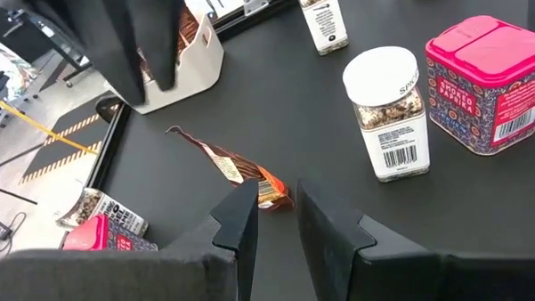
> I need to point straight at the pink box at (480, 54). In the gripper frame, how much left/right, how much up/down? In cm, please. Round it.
Right 14 cm and up 5 cm.
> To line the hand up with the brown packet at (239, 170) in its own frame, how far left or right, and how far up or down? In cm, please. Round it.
Left 2 cm and down 5 cm.
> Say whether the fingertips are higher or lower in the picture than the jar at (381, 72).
Lower.
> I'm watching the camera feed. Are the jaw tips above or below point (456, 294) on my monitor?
Above.
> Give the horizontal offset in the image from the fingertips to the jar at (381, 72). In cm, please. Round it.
Right 7 cm.
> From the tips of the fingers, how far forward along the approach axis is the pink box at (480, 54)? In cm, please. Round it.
10 cm.
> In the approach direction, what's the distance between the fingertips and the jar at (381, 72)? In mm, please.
93 mm.
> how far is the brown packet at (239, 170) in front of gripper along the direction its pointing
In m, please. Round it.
0.12 m.
